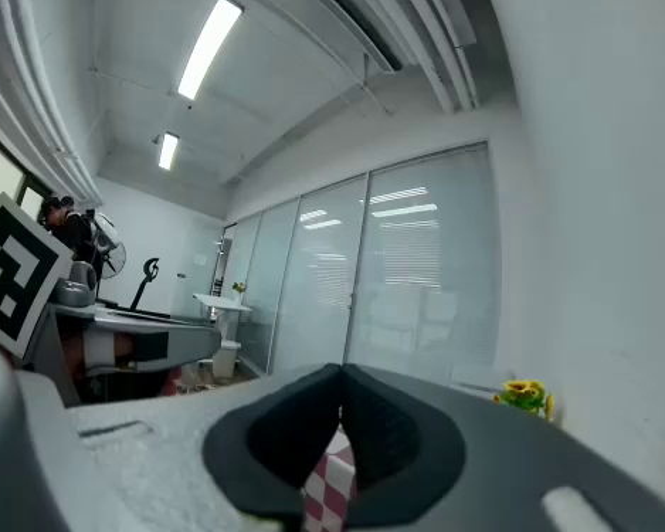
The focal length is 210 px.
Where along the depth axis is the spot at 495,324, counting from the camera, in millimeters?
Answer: The depth is 1012 mm.
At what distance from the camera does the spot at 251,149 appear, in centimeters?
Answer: It's about 343.8 cm away.
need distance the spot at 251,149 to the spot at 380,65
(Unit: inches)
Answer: Close to 111.3 in.
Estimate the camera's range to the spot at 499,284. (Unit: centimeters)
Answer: Looks like 104.2 cm.
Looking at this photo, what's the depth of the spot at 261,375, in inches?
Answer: Close to 96.4 in.
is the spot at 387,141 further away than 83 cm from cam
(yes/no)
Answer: Yes
